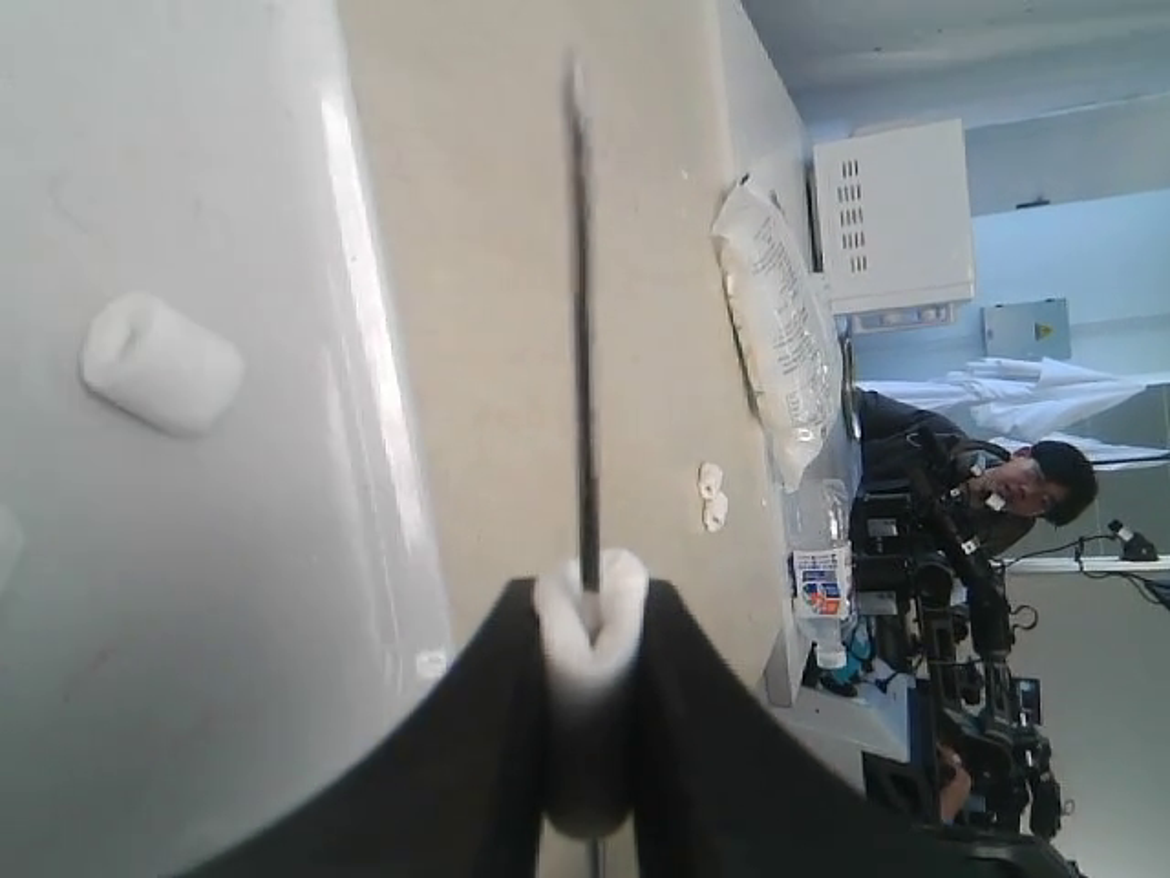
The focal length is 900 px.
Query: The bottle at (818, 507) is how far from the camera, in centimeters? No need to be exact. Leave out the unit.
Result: 93
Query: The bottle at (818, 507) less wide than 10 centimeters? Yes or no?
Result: yes
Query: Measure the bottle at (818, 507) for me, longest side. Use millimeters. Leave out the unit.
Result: 204
